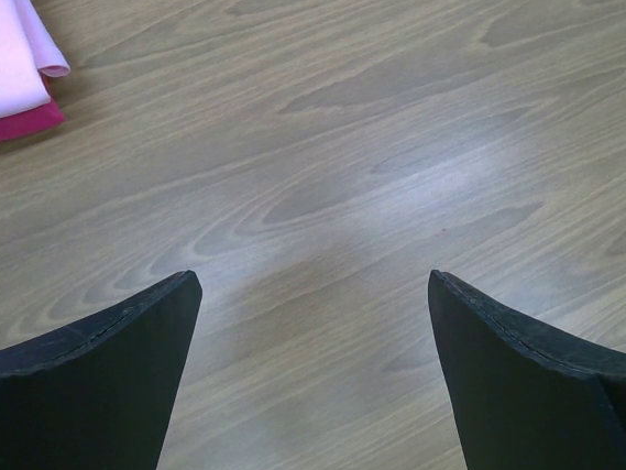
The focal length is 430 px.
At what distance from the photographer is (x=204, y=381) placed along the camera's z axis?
322 mm

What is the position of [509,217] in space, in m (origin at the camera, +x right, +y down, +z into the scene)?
(0.166, -0.015, 0.355)

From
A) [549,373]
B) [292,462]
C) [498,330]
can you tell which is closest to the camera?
[549,373]

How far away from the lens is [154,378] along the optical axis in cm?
11.5

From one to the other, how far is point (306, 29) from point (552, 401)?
352 millimetres

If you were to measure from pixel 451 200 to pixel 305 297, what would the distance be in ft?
0.473

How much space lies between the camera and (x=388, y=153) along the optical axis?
1.152ft

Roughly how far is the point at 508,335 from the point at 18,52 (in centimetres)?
31.2

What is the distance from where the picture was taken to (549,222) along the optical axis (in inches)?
14.09

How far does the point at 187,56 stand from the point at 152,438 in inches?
12.07

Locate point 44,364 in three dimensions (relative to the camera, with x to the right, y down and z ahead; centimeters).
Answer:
(-4.5, 2.2, 7.4)

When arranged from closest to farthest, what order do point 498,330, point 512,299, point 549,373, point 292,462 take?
point 549,373
point 498,330
point 292,462
point 512,299

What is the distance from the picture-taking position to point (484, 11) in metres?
0.372

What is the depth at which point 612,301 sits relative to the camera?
356 mm

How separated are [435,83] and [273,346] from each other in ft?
0.834

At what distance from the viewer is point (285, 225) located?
338 millimetres

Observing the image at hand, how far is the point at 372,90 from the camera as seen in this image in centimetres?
35.5

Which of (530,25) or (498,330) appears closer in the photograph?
(498,330)

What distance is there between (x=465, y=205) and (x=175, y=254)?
0.772 ft

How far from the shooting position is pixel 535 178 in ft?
1.184

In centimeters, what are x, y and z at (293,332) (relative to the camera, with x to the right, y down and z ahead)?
(-1.5, 7.5, 33.1)

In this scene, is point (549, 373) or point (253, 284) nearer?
point (549, 373)
